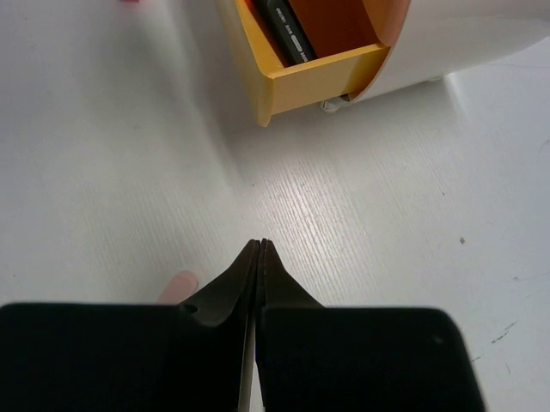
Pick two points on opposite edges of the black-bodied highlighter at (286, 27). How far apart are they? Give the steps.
Actual span ≈ 2.1 cm
Opposite edges: (274, 35), (298, 21)
Span in pixels = √((298 - 274)² + (35 - 21)²) = 28 px
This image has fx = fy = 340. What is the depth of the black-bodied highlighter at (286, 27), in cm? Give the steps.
Distance = focal length · actual span / span in pixels = 340 · 2.1 / 28 = 25.5 cm
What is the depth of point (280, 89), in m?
0.21
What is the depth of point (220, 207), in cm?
35.4
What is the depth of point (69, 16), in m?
0.37
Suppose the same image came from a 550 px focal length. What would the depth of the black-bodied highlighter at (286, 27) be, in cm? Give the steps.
Distance = focal length · actual span / span in pixels = 550 · 2.1 / 28 = 41.2 cm
